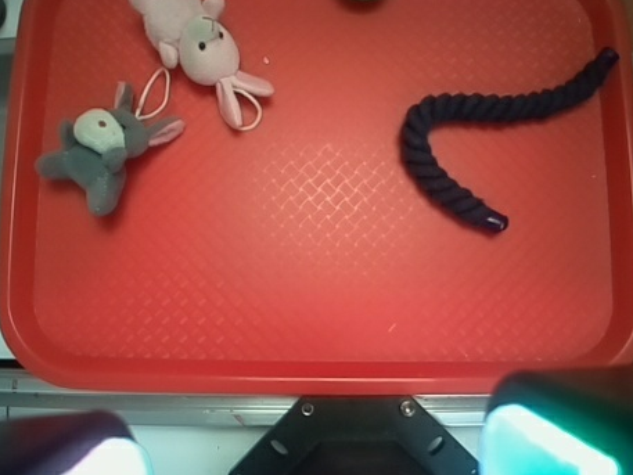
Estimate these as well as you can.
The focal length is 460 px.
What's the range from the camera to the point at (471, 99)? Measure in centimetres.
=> 28 centimeters
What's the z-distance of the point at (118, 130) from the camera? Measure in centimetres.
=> 26 centimeters
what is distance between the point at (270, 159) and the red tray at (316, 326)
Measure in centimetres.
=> 11 centimeters
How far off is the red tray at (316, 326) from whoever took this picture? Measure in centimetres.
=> 28 centimeters
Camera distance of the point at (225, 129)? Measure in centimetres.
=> 29 centimeters
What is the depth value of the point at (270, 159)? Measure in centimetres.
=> 29 centimeters
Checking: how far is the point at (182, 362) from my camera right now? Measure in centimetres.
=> 27 centimeters
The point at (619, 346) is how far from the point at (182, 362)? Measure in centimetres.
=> 27 centimeters
